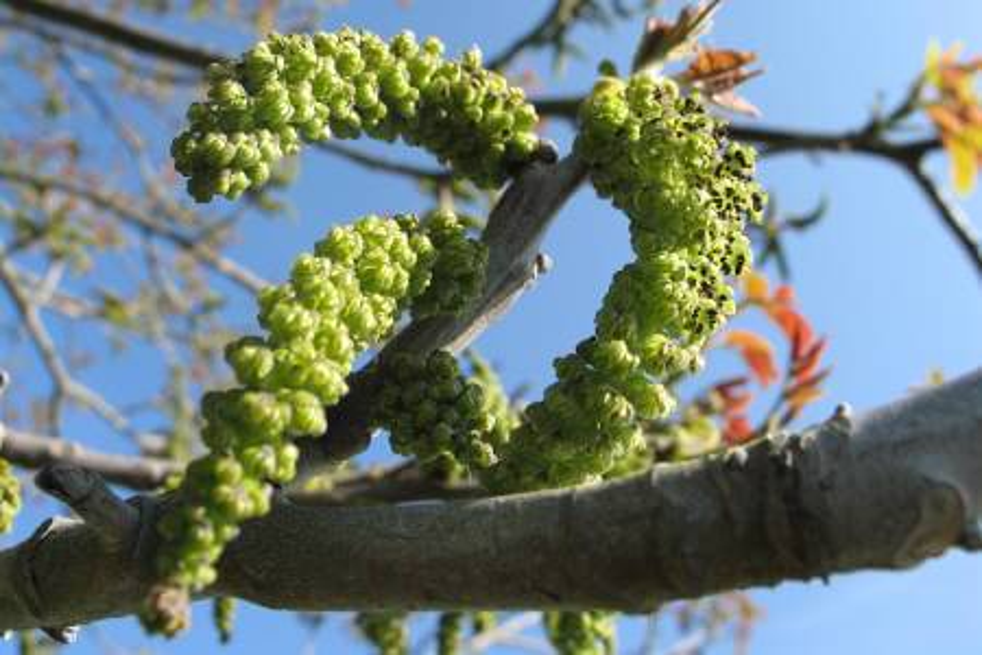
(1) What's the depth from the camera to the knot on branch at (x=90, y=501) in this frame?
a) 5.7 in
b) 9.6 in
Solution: b
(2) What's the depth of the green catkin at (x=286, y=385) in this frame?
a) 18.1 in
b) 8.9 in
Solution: b
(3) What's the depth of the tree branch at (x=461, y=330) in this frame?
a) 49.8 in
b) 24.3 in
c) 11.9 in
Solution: c
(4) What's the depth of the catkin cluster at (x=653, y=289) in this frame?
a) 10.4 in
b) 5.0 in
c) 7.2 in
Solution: a
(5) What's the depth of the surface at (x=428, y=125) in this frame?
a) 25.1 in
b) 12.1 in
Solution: b
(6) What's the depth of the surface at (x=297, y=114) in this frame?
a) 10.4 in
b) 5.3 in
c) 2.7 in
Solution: a
